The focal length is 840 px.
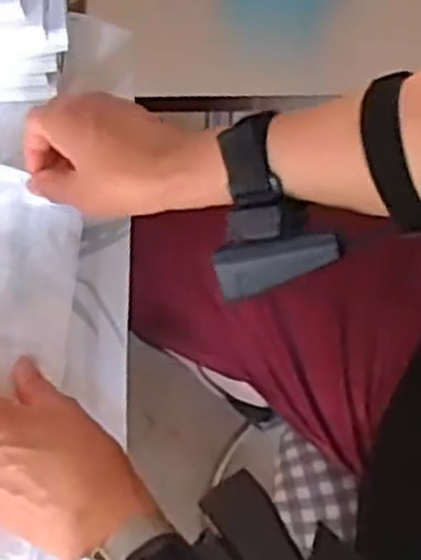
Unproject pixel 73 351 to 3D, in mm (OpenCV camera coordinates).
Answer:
(-90, 46, 558)

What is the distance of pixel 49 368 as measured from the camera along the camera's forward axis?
55.1 cm

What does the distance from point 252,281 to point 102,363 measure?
15.3 centimetres

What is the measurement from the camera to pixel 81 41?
0.624 metres

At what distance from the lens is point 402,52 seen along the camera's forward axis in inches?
33.03

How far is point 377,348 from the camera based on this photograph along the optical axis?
0.563m

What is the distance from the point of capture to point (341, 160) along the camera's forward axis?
43.8 centimetres

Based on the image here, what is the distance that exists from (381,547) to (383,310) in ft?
0.523

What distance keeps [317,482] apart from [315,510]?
0.019 m

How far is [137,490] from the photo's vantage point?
444 millimetres

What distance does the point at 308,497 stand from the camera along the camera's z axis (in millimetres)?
619

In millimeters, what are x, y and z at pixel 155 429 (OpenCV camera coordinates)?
(-72, 184, 1098)

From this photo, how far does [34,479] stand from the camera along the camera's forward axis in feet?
1.478

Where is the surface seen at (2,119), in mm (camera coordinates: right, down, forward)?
(-150, -115, 592)

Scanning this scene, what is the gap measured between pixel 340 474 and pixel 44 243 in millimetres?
260

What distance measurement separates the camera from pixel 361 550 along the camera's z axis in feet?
1.489
